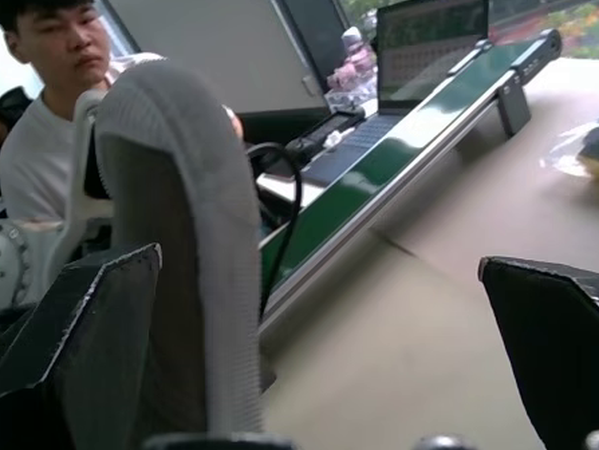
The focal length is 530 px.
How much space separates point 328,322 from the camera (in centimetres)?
50.6

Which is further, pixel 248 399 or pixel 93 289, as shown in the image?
pixel 248 399

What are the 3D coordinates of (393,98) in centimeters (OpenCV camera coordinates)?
(18.7, -25.1, 106.6)

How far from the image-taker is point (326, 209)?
556mm

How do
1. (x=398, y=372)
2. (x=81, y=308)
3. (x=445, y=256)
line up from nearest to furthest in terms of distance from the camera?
(x=81, y=308) < (x=398, y=372) < (x=445, y=256)

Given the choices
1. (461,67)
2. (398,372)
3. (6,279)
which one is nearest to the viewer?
(6,279)

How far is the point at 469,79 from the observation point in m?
0.661

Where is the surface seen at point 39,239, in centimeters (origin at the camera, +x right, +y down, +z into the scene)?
(-15.0, 0.8, 30.2)

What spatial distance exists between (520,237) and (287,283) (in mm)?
217

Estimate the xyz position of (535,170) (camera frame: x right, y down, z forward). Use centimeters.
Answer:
(24.7, -5.7, 56.2)

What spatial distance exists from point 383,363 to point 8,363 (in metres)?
0.397

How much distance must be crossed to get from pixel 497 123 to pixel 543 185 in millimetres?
161

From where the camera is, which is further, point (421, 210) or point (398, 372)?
point (421, 210)

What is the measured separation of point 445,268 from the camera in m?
0.503

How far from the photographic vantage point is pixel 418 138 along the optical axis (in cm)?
59.6

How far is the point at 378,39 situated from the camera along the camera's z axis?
1.114 m

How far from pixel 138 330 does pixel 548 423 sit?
2.64 inches

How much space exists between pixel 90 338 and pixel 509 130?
0.642m

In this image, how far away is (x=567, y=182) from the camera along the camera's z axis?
522 mm

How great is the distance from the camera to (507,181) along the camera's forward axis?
56.9cm

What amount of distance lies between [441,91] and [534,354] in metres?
0.629

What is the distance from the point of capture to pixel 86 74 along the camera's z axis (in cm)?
99.8

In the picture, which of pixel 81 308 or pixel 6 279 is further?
pixel 6 279
